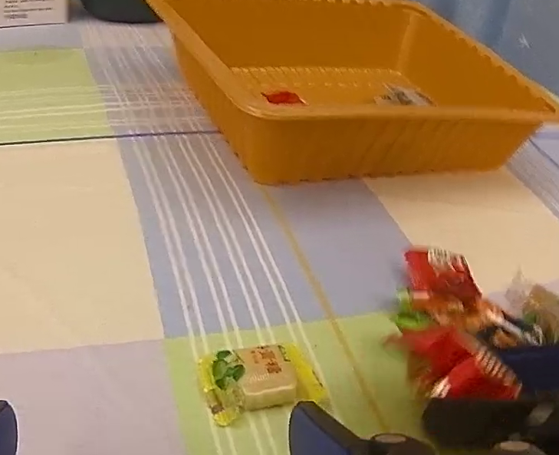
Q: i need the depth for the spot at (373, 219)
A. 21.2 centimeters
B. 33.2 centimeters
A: B.
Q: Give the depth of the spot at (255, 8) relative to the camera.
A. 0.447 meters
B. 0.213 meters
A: A.
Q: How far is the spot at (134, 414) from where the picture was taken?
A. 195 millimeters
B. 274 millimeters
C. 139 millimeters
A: A.
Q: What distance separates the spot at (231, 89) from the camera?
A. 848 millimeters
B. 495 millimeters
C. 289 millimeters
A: C.
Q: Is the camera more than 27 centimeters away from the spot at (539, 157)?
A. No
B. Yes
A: B.
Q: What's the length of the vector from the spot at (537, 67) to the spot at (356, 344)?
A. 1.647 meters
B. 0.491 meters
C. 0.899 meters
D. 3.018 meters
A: C.
